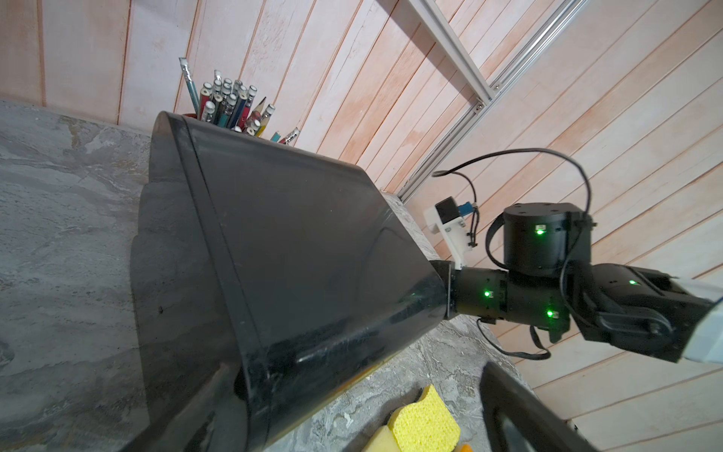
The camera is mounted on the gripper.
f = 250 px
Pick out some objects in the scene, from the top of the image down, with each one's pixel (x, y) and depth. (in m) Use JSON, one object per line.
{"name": "pencil", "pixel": [243, 95], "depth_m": 0.225}
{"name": "pencil", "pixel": [229, 104], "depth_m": 0.222}
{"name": "pencil", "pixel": [208, 113], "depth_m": 0.216}
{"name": "yellow sponge", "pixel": [426, 424], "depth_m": 0.322}

